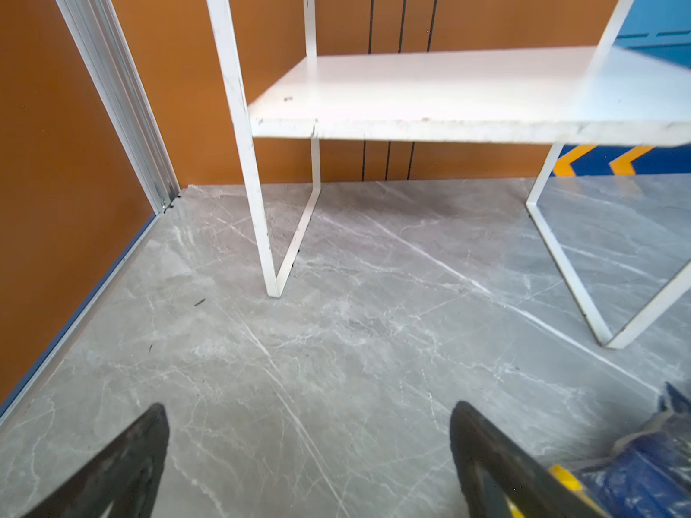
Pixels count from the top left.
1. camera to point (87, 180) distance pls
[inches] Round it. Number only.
13
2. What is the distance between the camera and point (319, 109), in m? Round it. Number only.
0.19
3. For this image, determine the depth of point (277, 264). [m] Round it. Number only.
0.32
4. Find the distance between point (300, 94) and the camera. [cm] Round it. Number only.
22
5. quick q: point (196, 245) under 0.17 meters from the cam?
no
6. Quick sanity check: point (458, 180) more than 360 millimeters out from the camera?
yes
